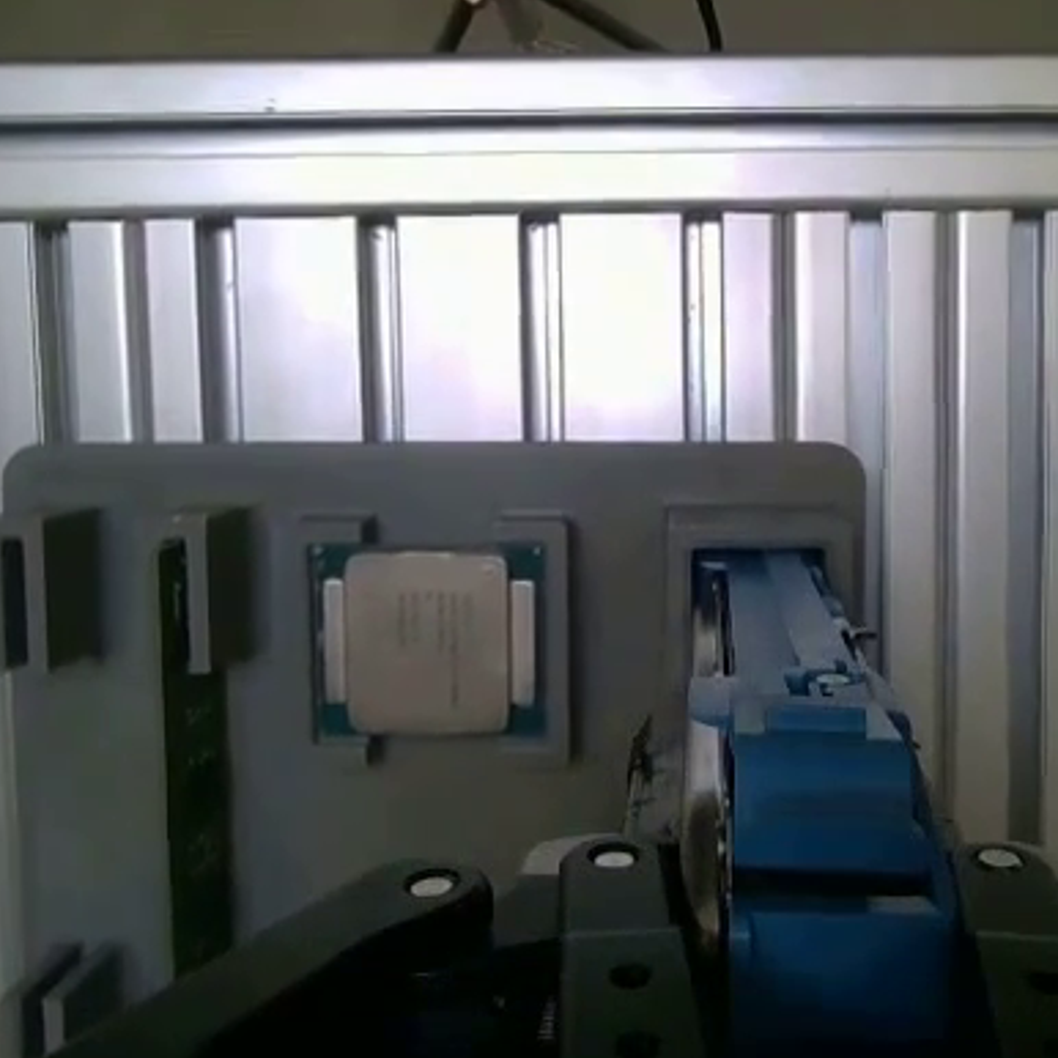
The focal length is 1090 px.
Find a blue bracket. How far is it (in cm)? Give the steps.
Location: (845, 900)
Edges: (730, 810), (926, 786)
Size in pixels = √((926 - 730)² + (810 - 786)²) = 197 px
Real size ≈ 2.1 cm
Distance from the camera = focal length × real size / size in pixels = 1090 × 2.1 / 197 = 11.6 cm
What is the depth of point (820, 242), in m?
0.272
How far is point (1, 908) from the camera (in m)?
0.267
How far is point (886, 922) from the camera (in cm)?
10.4
